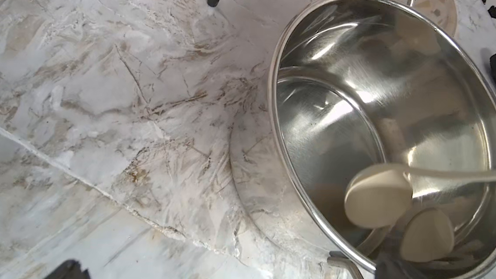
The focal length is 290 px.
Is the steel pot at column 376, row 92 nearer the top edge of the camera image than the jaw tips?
Yes

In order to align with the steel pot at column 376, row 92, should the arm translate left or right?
Right

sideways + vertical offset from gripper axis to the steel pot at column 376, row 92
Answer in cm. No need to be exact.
Right by 21 centimeters, down by 9 centimeters

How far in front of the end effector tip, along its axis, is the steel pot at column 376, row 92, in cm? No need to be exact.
33 centimeters

